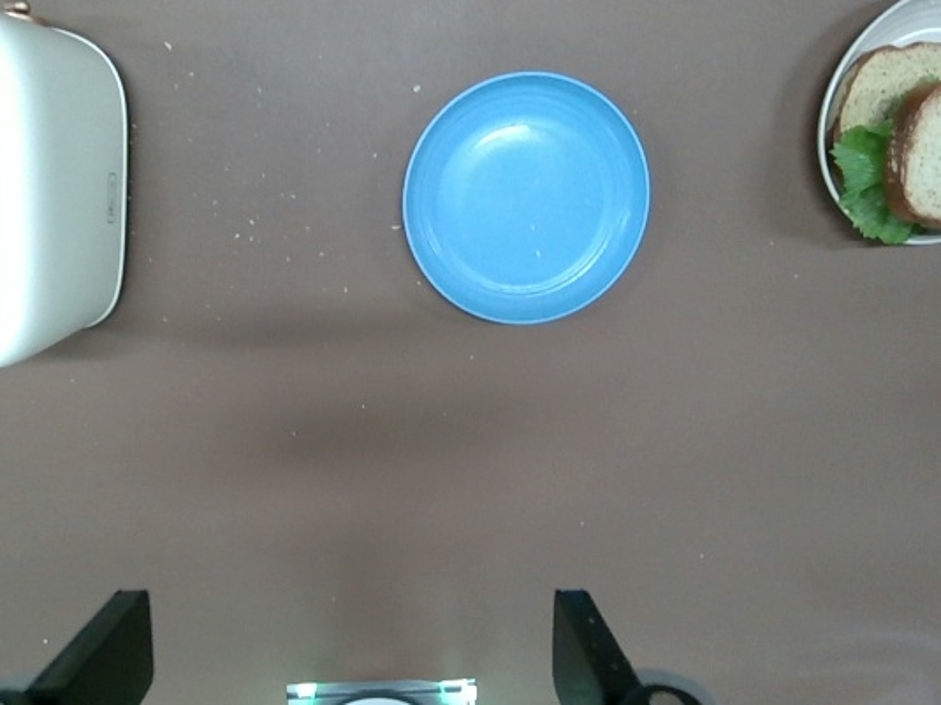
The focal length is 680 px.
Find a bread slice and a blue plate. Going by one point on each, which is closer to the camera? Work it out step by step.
Bread slice: at (922, 145), depth ≈ 50.4 cm
Blue plate: at (526, 185), depth ≈ 55.8 cm
Comparison: 50.4 < 55.8
Answer: bread slice
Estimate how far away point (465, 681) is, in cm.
69.8
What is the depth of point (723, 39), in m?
0.536
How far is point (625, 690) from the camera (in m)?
0.113
